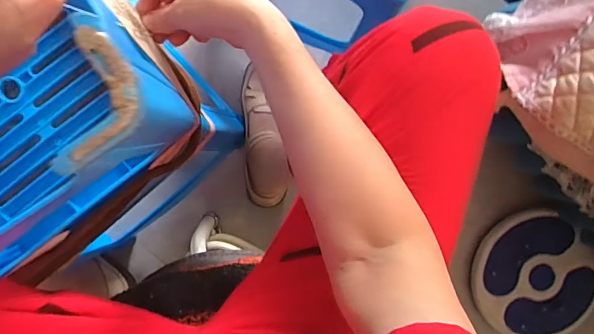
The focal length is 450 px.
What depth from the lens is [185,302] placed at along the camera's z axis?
0.524 metres

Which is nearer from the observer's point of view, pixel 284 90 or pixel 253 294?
pixel 284 90

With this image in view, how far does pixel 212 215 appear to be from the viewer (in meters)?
0.794

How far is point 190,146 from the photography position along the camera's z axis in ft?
1.630

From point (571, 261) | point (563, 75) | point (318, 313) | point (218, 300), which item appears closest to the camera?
point (318, 313)

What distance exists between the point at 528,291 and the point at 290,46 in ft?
2.474

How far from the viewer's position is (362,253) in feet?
1.104

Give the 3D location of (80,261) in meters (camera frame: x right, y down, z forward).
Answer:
(-0.337, 0.150, 0.721)

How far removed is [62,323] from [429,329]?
0.359 metres

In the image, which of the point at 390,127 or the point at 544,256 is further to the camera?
the point at 544,256

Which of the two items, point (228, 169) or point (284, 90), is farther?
point (228, 169)

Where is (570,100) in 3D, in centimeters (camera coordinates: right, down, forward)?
(27.7, -6.8, 44.7)

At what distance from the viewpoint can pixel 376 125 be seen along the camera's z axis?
0.383m

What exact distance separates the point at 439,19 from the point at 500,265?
0.635 m

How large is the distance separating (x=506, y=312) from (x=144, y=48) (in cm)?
81.1

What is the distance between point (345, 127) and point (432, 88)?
0.080m

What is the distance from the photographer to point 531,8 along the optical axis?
52.7 centimetres

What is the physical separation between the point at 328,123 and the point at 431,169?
10.3 cm

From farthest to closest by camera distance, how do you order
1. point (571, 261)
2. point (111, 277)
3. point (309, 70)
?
1. point (571, 261)
2. point (111, 277)
3. point (309, 70)

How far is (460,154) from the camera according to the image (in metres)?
0.385

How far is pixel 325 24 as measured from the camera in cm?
80.5

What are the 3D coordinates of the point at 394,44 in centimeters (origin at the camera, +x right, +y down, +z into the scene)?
(8.2, -10.2, 37.8)

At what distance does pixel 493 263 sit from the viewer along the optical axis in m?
0.851
